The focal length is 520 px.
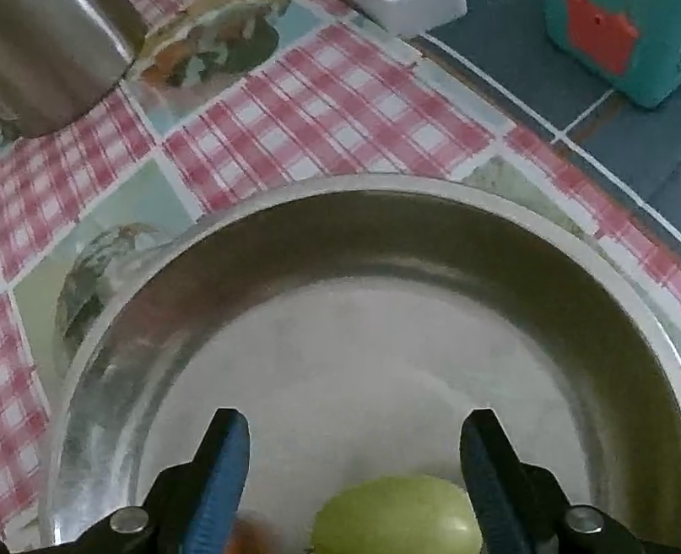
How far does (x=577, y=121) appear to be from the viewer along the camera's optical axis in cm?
20.9

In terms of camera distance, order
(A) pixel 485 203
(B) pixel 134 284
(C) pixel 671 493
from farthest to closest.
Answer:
(B) pixel 134 284 → (A) pixel 485 203 → (C) pixel 671 493

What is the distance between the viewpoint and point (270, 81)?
26.1cm

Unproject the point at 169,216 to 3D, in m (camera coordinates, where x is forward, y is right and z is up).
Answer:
(0.241, -0.083, 0.029)

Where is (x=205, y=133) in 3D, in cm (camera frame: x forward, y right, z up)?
(25.7, -7.1, 7.5)

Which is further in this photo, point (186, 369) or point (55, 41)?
point (55, 41)

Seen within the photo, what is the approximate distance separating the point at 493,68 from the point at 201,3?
0.687ft

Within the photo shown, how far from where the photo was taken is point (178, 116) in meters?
0.267

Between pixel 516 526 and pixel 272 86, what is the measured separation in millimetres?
242

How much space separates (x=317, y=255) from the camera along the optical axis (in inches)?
7.78

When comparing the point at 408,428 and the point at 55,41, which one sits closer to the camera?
the point at 408,428

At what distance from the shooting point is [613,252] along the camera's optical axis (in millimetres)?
182

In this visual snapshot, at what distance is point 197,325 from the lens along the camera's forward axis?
0.661 ft

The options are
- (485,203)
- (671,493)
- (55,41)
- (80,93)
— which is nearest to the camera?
(671,493)

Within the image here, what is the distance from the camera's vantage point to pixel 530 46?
9.15 inches

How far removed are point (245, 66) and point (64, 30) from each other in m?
0.120

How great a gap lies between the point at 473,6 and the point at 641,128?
11.7 cm

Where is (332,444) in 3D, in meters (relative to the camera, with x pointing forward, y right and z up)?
(0.181, -0.003, -0.061)

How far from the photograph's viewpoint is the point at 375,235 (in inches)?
7.46

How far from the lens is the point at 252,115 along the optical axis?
0.254 metres

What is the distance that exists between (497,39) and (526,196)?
0.322ft

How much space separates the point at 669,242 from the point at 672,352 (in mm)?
67

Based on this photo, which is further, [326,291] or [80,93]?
[80,93]
